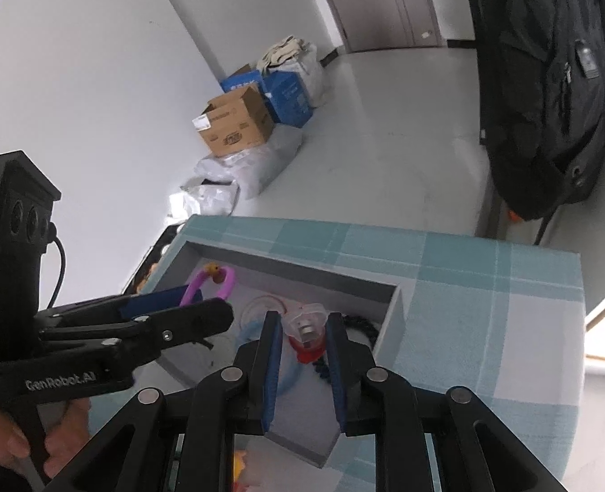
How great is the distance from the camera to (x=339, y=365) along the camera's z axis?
8.3 cm

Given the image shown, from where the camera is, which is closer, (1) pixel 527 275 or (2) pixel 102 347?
(2) pixel 102 347

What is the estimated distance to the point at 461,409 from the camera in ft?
0.187

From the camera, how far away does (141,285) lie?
34.63 inches

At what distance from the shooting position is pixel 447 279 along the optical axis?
18.0 cm

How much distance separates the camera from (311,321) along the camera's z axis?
121 millimetres

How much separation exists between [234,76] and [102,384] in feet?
4.306

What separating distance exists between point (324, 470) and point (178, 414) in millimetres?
123

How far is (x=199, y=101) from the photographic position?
3.417 feet

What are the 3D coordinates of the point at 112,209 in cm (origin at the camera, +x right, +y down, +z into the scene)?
(-70.2, -13.6, 84.6)

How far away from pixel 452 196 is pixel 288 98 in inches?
33.48

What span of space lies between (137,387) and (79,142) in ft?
2.985

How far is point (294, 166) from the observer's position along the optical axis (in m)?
1.087

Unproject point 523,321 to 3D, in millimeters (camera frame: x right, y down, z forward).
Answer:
(147, 50, 136)

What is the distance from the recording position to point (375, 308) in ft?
0.520

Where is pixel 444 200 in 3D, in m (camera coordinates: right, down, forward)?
(0.416, -0.135, 0.727)

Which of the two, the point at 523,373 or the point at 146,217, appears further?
the point at 146,217

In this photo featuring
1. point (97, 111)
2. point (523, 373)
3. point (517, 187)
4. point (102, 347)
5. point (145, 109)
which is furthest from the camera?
point (145, 109)

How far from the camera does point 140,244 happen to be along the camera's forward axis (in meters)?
0.969

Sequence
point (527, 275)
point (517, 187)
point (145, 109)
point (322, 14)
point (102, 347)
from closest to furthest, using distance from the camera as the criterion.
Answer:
1. point (102, 347)
2. point (527, 275)
3. point (517, 187)
4. point (145, 109)
5. point (322, 14)

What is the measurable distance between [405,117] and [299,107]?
504 mm

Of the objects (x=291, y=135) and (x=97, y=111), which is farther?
(x=291, y=135)

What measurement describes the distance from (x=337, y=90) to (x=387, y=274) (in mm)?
1569
